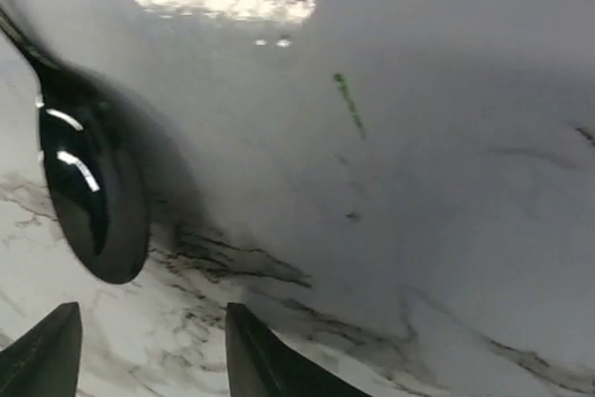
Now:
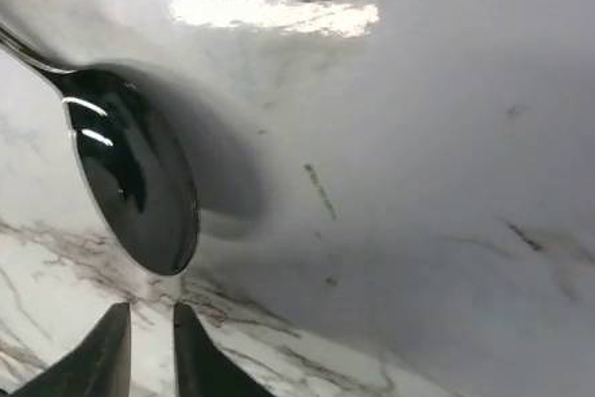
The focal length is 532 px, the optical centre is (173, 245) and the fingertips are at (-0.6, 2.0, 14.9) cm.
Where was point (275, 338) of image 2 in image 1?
[282, 290]
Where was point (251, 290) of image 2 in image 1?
[257, 236]
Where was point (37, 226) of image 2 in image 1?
[9, 181]
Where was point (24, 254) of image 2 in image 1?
out of view
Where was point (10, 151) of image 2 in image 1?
out of view
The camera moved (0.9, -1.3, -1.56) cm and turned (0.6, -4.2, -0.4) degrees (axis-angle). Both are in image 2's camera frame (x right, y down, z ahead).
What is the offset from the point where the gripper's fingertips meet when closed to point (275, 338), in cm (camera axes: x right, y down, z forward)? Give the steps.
In image 1: (282, 290)
Lens distortion: small
With the camera's turn undone = (282, 290) rotated by (-0.6, 4.2, 0.4) degrees = (323, 297)
Shift in x = 323 − 275 = 48 px
Pixels from centre = 323 − 173 = 150 px
Depth = (focal length × move right − pixels from centre × move ahead) ÷ shift = (532 × 0.9 − 150 × (-1.56)) ÷ 48 = (478.8 − (-234)) ÷ 48 = 712.8 ÷ 48 = 14.8 cm
Right of the camera = (x − centre x) × depth ÷ focal length = (275 − 173) × 14.8 ÷ 532 = 2.8 cm
Down from the camera = (y − centre y) × depth ÷ focal length = (338 − 245) × 14.8 ÷ 532 = 2.6 cm
From the fingertips = (right, down, depth) − fingertips = (2.8, 2.6, 14.8) − (-0.6, 2.0, 14.9) = (3.4, 0.6, -0.1) cm
Between the fingers? maybe
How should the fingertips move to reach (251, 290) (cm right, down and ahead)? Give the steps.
In image 1: (257, 236)
Lens distortion: small
With the camera's turn undone = (257, 236) rotated by (-0.6, 4.2, 0.4) degrees = (298, 242)
Shift in y = 242 − 290 = -48 px
Pixels from centre = 242 − 245 = -3 px
Depth = (focal length × move down − pixels from centre × move ahead) ÷ shift = (532 × (-1.3) − (-3) × (-1.56)) ÷ (-48) = (-691.6 − 4.68) ÷ (-48) = -696.28 ÷ (-48) = 14.5 cm
Right of the camera = (x − centre x) × depth ÷ focal length = (251 − 173) × 14.5 ÷ 532 = 2.1 cm
Down from the camera = (y − centre y) × depth ÷ focal length = (290 − 245) × 14.5 ÷ 532 = 1.2 cm
From the fingertips = (right, down, depth) − fingertips = (2.1, 1.2, 14.5) − (-0.6, 2.0, 14.9) = (2.7, -0.8, -0.4) cm
Between the fingers? maybe
